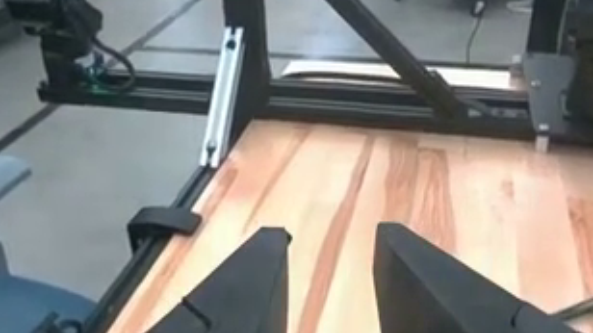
[INFO] shallower of the spot at pixel x=420, y=102 and the spot at pixel x=345, y=289: the spot at pixel x=345, y=289
[INFO] farther of the spot at pixel x=56, y=176 and the spot at pixel x=349, y=314: the spot at pixel x=56, y=176
[INFO] farther of the spot at pixel x=337, y=147 and the spot at pixel x=210, y=283: the spot at pixel x=337, y=147
[INFO] measured distance the spot at pixel x=345, y=289 to the spot at pixel x=56, y=176: 2.02 meters
[INFO] the spot at pixel x=349, y=314 distance from the spot at pixel x=543, y=143: 0.30 meters
[INFO] depth of the spot at pixel x=543, y=143: 0.62 meters
